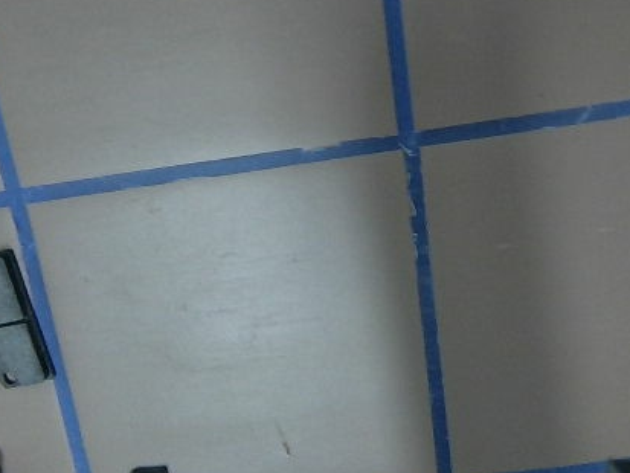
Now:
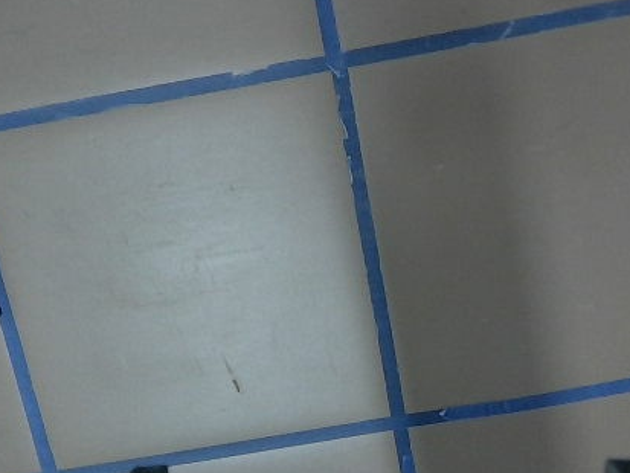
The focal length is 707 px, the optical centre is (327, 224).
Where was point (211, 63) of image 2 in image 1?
[280, 137]
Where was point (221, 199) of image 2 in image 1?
[284, 270]
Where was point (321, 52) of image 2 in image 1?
[394, 131]
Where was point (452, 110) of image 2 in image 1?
[521, 192]
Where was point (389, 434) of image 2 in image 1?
out of view
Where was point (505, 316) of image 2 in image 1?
[559, 391]
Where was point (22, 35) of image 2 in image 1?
[87, 102]
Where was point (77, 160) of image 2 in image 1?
[138, 228]
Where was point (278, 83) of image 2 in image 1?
[347, 159]
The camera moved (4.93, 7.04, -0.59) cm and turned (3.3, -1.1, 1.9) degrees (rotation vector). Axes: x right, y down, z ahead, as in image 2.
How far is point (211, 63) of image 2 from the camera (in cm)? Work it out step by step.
Match in image 1: (280, 137)
Lens distortion: small
Without the rotation = (280, 137) rotated by (-3.3, 1.1, -1.9) degrees = (292, 180)
Shift in y = 180 - 63 = 117 px
Pixels from centre = 180 - 224 = -44 px
Depth = (focal length · move down - pixels from centre · move ahead) / shift = (707 · 7.04 - (-44) · (-0.59)) / 117 = (4977.28 - 25.96) / 117 = 4951.32 / 117 = 42.3 cm
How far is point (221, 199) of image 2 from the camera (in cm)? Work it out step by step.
Match in image 1: (284, 270)
Lens distortion: small
Without the rotation = (284, 270) rotated by (-3.3, 1.1, -1.9) degrees = (300, 312)
Shift in y = 312 - 199 = 113 px
Pixels from centre = 312 - 224 = 88 px
Depth = (focal length · move down - pixels from centre · move ahead) / shift = (707 · 7.04 - 88 · (-0.59)) / 113 = (4977.28 - (-51.92)) / 113 = 5029.2 / 113 = 44.5 cm
